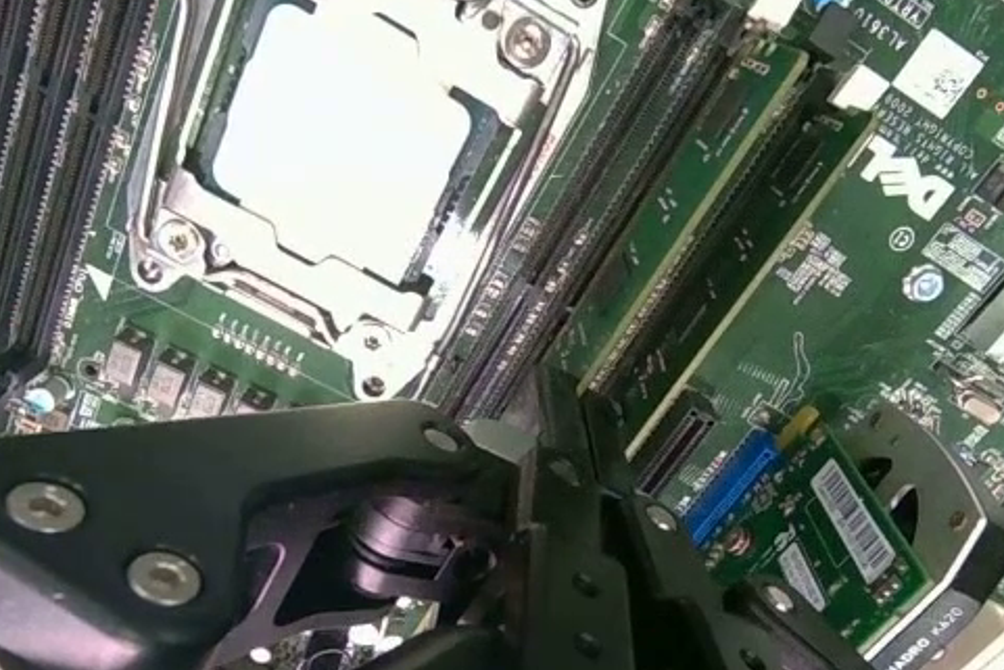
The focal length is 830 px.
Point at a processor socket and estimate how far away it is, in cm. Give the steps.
Location: (364, 122)
Endpoints: (180, 27), (522, 203)
Apparent size = √((522 - 180)² + (203 - 27)²) = 385 px
Physical size ≈ 7.4 cm
Distance from the camera = focal length × physical size / apparent size = 830 × 7.4 / 385 = 16.0 cm
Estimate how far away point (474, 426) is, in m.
0.141
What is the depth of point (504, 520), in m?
0.121
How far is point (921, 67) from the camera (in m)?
0.157
